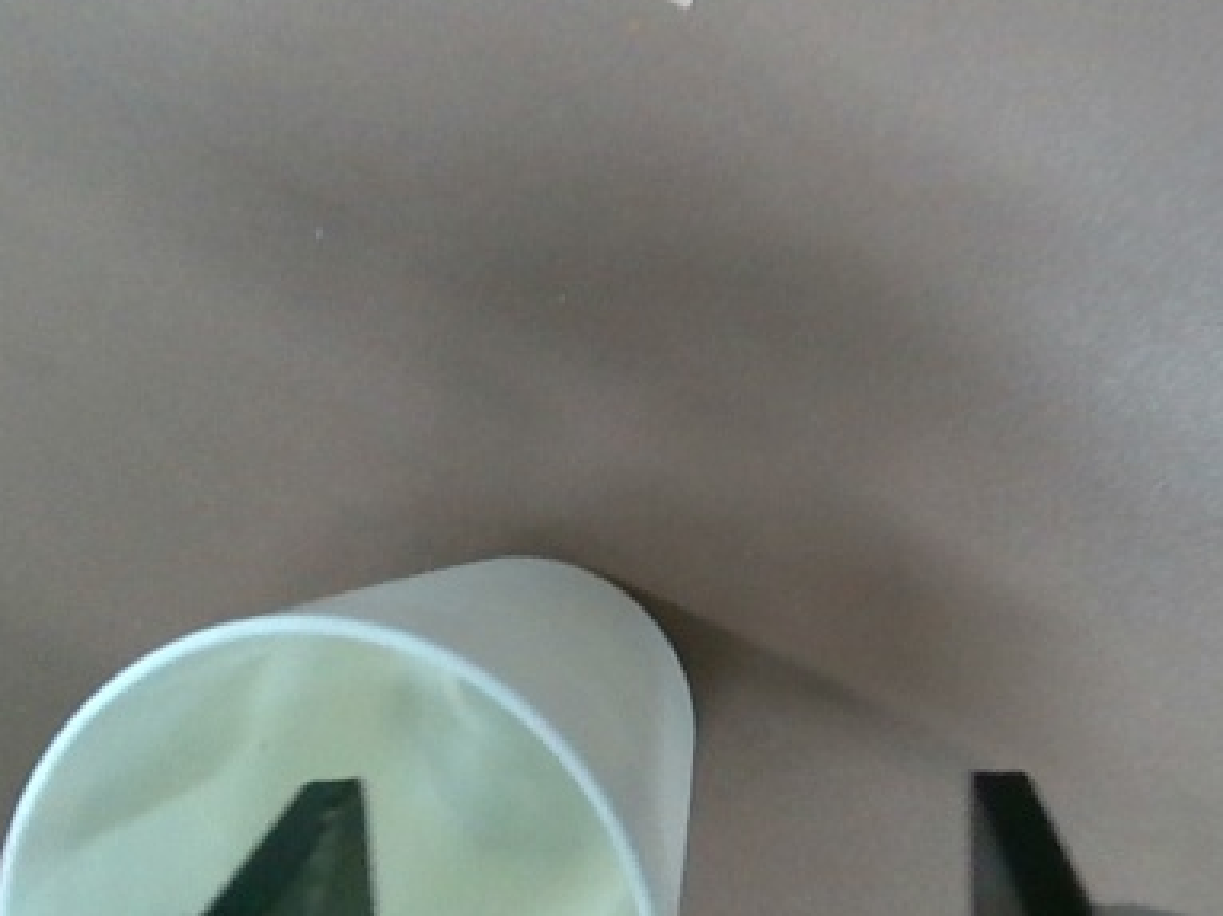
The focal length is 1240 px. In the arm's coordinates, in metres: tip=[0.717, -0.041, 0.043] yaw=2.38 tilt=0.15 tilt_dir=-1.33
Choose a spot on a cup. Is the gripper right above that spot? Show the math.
Cup: at (518, 697)
Spot straight below the gripper: (667, 815)
Error right in the picture ≈ -0.008 m
Error up in the picture ≈ 0.027 m
Picture right, in the arm's axes = (cos(yaw), sin(yaw)) = (cos(2.38), sin(2.38)) = (-0.724, 0.690)
Picture up, in the arm's axes = (-sin(yaw), cos(yaw)) = (-0.690, -0.724)
Move = error right × picture right + error up × picture up = -0.008 × (-0.724, 0.690) + 0.027 × (-0.690, -0.724) = (-0.013, -0.025) m
Target = tip + move = (0.717, -0.041) + (-0.013, -0.025) = (0.704, -0.066) m
Length of the move = √((-0.013)² + (-0.025)²) = 0.028 m
Lined up (within 0.02 m)? 0.028 ≥ 0.02, so no
